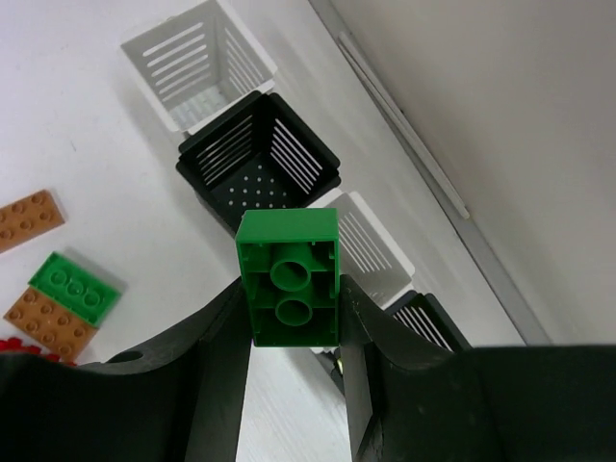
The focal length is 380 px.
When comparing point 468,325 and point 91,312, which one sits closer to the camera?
point 91,312

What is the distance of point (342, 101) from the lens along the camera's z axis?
38.5cm

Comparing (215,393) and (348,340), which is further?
(348,340)

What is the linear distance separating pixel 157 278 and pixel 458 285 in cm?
28.0

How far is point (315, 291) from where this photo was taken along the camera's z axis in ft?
0.440

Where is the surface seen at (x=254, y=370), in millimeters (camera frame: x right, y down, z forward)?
(-48, 117, 326)

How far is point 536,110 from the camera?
0.271 meters

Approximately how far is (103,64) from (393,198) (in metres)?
0.303

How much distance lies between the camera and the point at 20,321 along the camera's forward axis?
0.297 m

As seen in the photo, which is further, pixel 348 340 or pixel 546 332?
pixel 546 332

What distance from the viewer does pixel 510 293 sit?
387 millimetres

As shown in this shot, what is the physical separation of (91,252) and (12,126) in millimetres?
134

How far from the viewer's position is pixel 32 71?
342 mm

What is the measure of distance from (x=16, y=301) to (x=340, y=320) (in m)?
0.297

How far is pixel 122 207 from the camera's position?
0.333 meters

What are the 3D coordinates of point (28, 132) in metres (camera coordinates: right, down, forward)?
(-0.249, -0.090, 0.332)

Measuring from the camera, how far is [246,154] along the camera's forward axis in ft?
1.105

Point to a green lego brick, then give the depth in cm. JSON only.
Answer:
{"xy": [289, 252], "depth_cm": 12.5}
